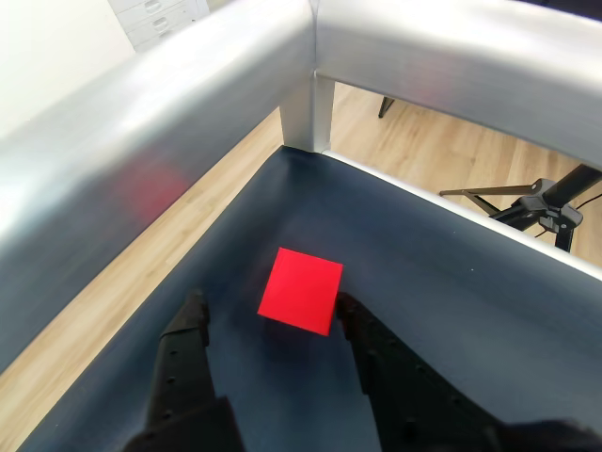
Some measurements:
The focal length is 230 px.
What's the z-distance of the surface at <435, 306> from the camera? Roughly is fine.
It's 15 cm away.
